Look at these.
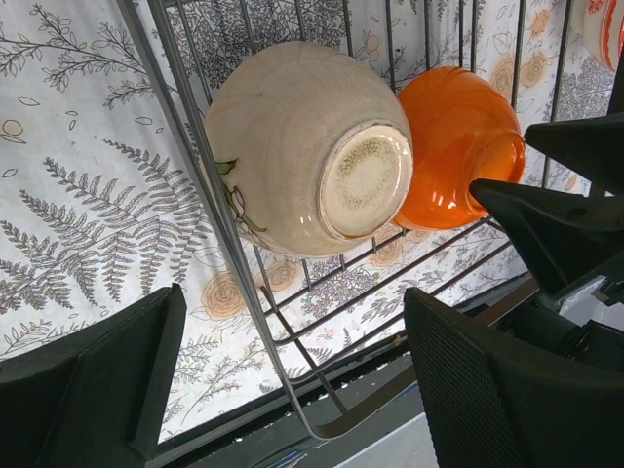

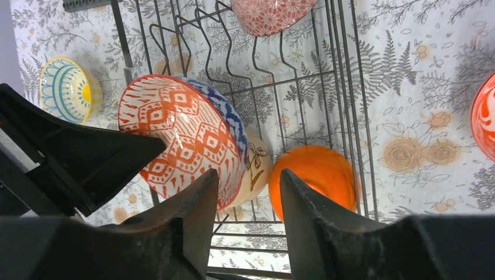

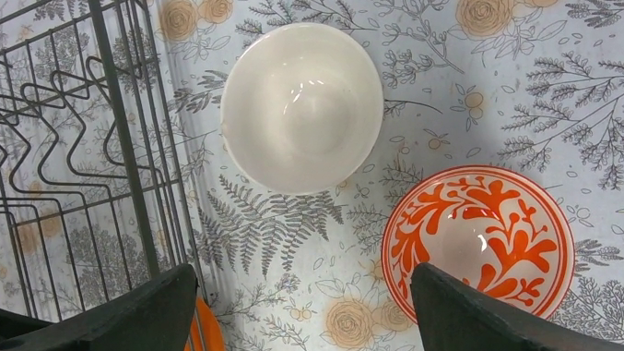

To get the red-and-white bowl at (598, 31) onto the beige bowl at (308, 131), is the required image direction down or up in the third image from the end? down
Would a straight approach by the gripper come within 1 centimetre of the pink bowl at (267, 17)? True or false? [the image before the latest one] false
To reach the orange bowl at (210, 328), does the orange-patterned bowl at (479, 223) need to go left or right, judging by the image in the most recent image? left
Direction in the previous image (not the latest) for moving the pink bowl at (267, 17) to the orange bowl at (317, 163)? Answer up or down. down
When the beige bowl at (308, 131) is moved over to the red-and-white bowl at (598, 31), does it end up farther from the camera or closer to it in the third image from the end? farther
